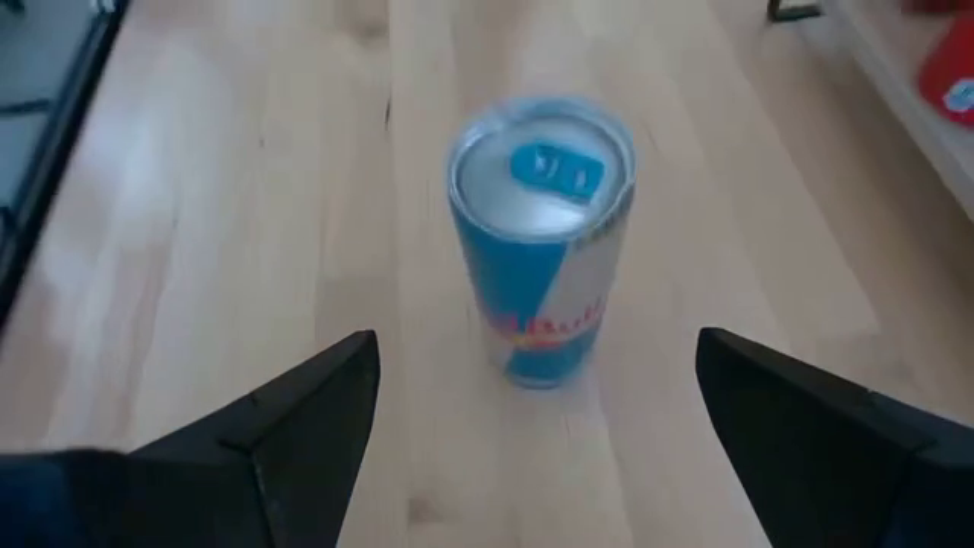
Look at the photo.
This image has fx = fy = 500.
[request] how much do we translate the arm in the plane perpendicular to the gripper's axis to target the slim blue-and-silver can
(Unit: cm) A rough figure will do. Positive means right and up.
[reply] (0, 2)
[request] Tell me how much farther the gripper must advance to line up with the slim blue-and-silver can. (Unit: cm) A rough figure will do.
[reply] 3
